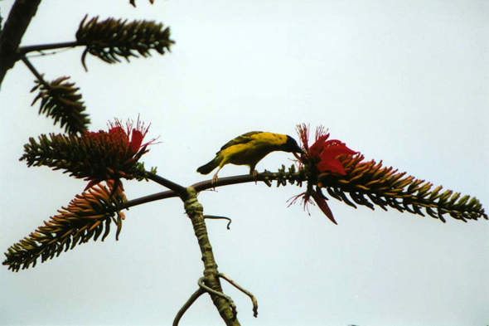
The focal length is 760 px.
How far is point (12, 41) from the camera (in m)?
0.85
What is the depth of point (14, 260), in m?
1.07
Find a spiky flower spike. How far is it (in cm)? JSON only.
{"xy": [93, 153], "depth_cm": 103.5}
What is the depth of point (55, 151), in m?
0.99
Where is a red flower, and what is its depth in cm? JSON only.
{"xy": [320, 164], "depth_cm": 113.8}
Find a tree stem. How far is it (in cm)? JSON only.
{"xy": [207, 258], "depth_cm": 112.1}
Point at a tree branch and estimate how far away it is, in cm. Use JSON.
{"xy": [211, 185], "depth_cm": 113.7}
